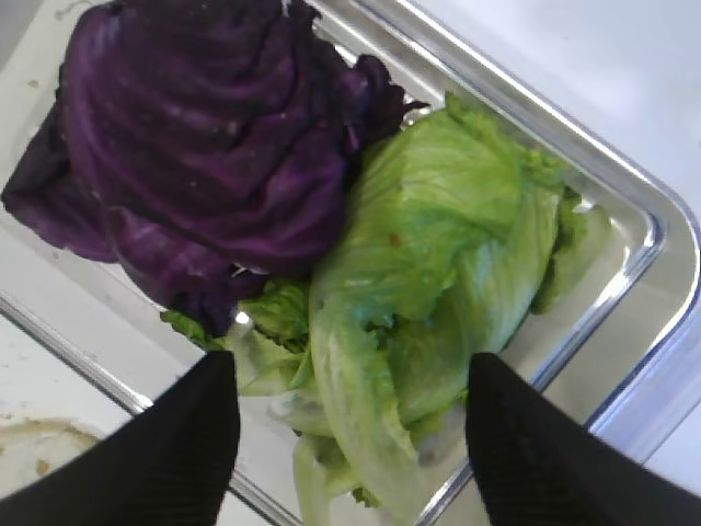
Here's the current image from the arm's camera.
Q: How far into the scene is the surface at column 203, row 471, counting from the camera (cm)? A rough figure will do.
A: Depth: 10 centimetres.
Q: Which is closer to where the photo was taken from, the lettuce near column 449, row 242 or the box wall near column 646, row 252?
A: It looks like the lettuce is nearer.
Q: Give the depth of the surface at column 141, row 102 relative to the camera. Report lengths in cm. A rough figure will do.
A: Roughly 15 centimetres from the viewpoint.
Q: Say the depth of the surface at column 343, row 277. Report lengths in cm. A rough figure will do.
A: Close to 16 centimetres.
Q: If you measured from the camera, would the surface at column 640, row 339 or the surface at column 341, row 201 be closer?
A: The nearer one is the surface at column 341, row 201.
